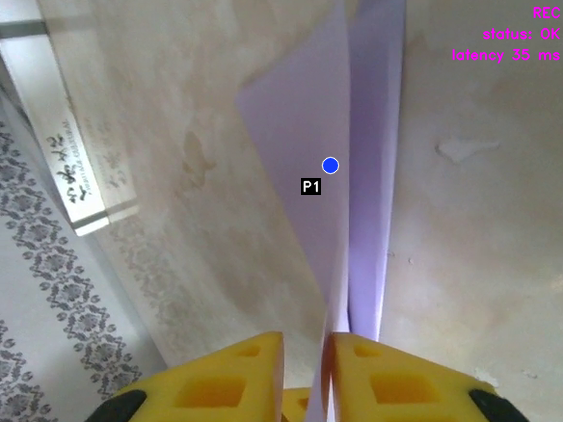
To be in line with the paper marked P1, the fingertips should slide 0.8 cm to the right.
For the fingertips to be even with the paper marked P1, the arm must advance 5.7 cm.
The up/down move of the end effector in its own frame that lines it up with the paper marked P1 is 2.8 cm up.
